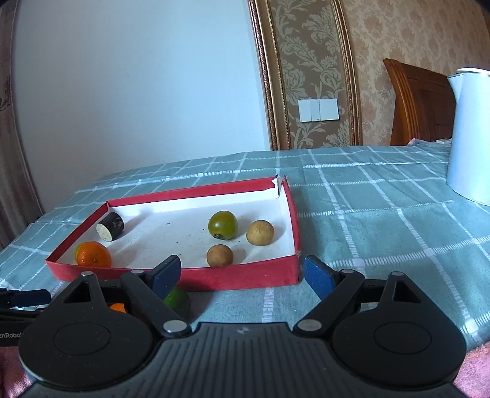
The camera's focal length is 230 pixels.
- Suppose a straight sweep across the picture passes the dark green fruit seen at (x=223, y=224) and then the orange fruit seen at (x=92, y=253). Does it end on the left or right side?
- Left.
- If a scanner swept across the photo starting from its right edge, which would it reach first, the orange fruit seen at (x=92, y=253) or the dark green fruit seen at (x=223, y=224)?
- The dark green fruit.
